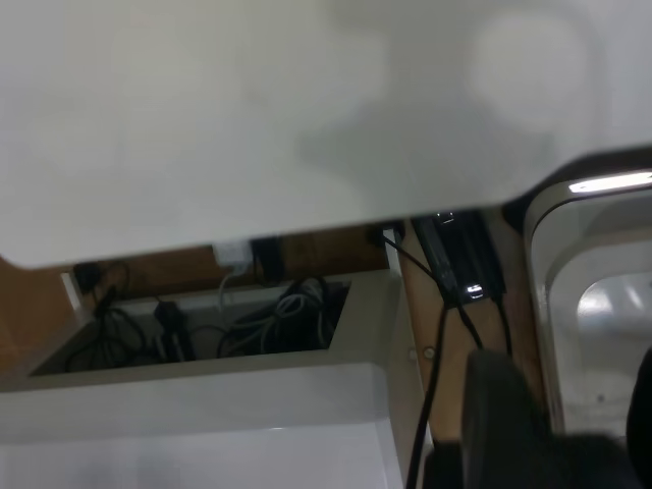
whether pixel column 335, row 18 is farther from the viewer than pixel column 155, row 199
True or false?
false

What's the spatial distance between pixel column 335, row 18 and pixel column 155, row 199 in millimetres? Roughly is fine.
185

Pixel column 18, row 46 and pixel column 452, row 326: which of them is farther from the lens?
pixel column 452, row 326

At what distance from the camera does pixel column 99, row 137 appear in millimetres? Roughly is fine.
455

Estimate the camera's range to pixel column 560, row 109. Use millimetres. Roughly is fine.
394

If I'm looking through this camera, how far away is pixel column 539, row 106 in millimetres? Roughly is fine.
396

Roughly how far is pixel column 99, row 137 from pixel column 452, row 326 in the actual scene in millimetres? Roughly is fine.
1035

